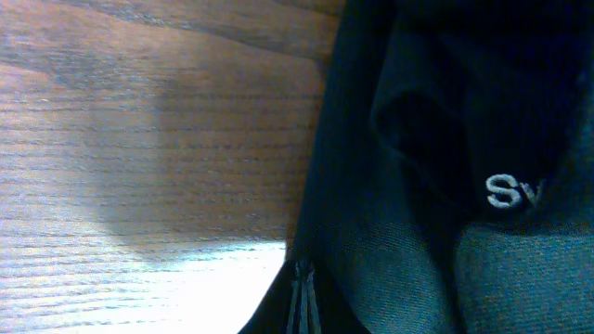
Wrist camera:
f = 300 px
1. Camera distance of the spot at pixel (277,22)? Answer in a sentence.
Looking through the camera, the spot at pixel (277,22) is about 96 millimetres away.
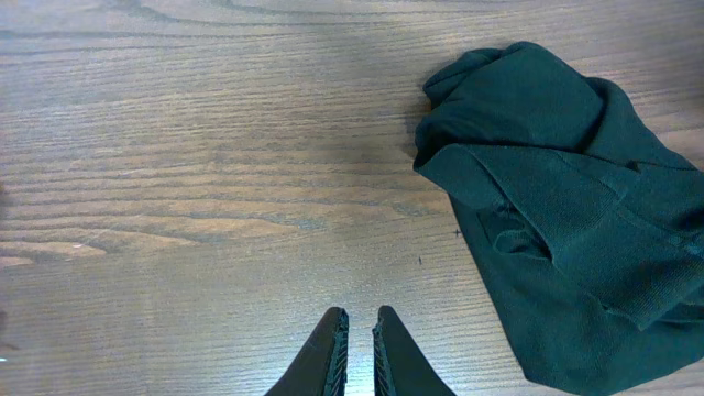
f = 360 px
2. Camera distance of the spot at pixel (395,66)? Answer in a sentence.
Looking through the camera, the spot at pixel (395,66) is about 331 millimetres away.
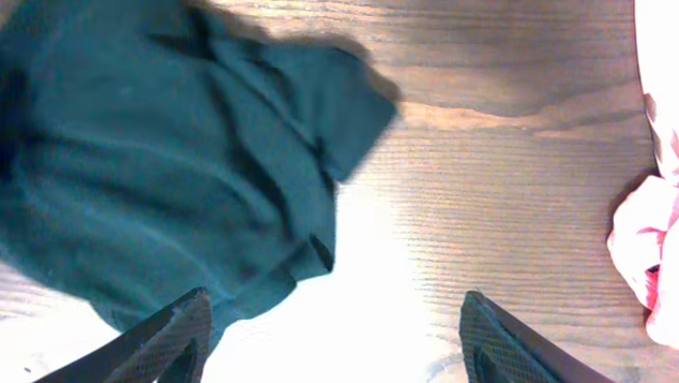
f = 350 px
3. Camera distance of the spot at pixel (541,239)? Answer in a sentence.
Looking through the camera, the spot at pixel (541,239) is about 274 millimetres away.
